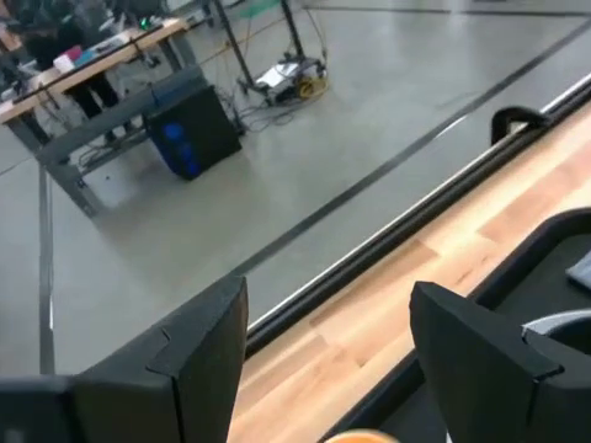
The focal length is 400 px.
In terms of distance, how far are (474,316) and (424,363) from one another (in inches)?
0.89

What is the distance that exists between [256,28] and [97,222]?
293.8cm

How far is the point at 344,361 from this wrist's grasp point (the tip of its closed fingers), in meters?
0.336

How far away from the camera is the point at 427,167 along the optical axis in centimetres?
207.7

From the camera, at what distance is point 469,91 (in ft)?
8.150

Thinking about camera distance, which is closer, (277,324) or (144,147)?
(277,324)

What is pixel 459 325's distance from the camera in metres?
0.079

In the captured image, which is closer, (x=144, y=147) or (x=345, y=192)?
(x=345, y=192)

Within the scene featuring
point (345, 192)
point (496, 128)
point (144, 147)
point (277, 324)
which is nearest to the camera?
point (277, 324)

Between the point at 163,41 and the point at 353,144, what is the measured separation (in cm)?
142.5

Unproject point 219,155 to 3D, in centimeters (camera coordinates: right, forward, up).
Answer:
(-53.0, 279.3, 46.1)

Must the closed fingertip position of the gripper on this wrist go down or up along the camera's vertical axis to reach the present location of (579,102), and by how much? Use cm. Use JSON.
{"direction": "up", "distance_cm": 19.6}

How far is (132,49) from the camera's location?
2.363m

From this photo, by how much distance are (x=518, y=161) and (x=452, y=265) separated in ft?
0.668

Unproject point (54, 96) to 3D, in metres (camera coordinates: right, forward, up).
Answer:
(-1.517, 2.487, 0.788)

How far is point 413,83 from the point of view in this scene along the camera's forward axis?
2789 mm

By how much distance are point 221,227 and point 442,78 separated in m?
1.799

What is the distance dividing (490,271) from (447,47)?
10.118 feet

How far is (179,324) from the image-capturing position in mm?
76

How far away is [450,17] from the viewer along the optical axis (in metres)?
3.420

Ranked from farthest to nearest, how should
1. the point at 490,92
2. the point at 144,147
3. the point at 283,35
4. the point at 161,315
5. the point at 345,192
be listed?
the point at 283,35
the point at 144,147
the point at 490,92
the point at 345,192
the point at 161,315

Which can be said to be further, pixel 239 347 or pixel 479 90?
pixel 479 90

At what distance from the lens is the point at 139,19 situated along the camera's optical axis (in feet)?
8.068

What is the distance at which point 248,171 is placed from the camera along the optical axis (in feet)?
8.617

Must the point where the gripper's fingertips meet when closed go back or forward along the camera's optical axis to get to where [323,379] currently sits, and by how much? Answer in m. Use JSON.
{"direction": "forward", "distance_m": 0.300}

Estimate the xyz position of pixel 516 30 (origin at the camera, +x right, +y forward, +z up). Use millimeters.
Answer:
(1592, 2867, 1380)

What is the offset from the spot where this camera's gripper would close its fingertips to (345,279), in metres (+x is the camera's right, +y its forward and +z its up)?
(0.052, 0.380, -0.052)
